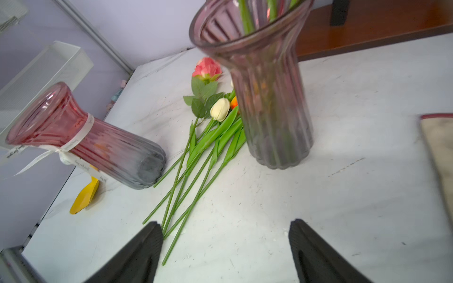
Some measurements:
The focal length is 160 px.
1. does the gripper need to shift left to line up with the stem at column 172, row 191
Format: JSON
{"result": true}
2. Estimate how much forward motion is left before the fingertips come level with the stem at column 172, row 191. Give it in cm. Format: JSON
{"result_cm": 17.1}
